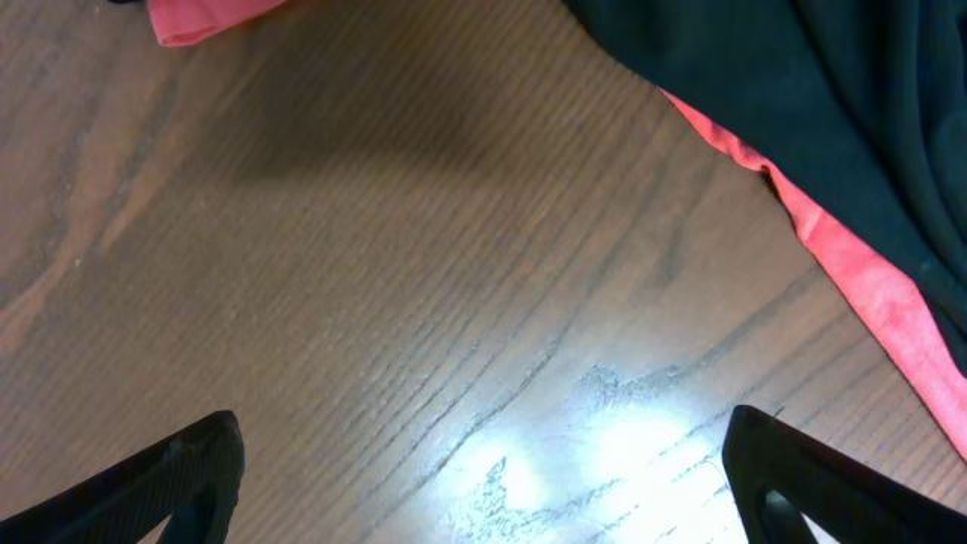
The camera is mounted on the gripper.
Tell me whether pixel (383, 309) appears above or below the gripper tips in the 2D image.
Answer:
Above.
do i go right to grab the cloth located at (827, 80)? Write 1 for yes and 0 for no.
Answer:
1
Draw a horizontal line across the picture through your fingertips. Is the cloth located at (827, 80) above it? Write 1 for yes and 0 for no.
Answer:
1.
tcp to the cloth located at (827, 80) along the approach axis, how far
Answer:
12.3 centimetres.
